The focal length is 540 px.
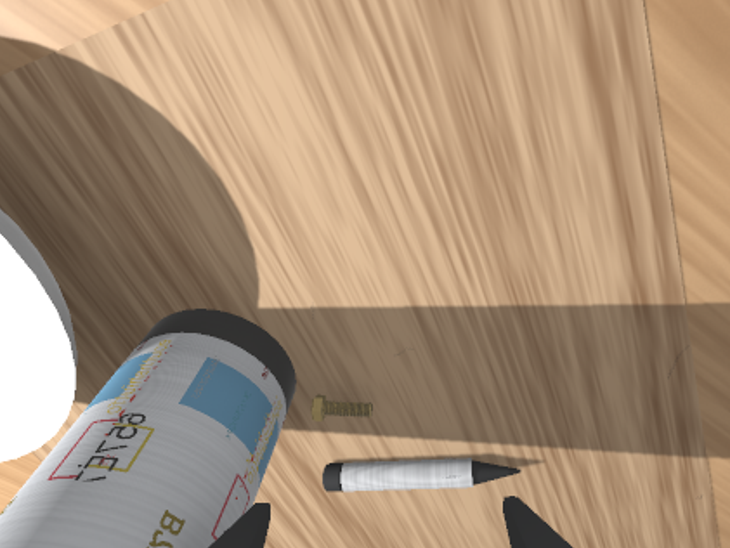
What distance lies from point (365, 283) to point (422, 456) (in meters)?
0.09

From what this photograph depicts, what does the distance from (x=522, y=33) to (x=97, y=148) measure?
13.9 centimetres

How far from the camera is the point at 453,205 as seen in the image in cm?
17.5

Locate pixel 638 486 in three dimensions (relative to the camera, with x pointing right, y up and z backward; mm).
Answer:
(123, -95, -231)

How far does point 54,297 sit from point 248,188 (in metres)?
0.07

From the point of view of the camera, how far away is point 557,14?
141 millimetres

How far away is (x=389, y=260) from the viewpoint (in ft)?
0.62

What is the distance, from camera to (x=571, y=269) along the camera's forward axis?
0.18 m

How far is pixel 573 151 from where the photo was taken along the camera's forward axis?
159mm

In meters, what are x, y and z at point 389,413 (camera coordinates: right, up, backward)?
(0.011, -0.059, -0.229)

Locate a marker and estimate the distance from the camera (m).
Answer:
(411, 474), 0.233 m

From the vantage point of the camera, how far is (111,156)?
0.611 feet

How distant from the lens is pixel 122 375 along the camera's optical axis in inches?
7.44

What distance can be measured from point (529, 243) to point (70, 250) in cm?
16.6

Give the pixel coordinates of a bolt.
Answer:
[340, 408]

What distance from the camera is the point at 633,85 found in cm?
14.7
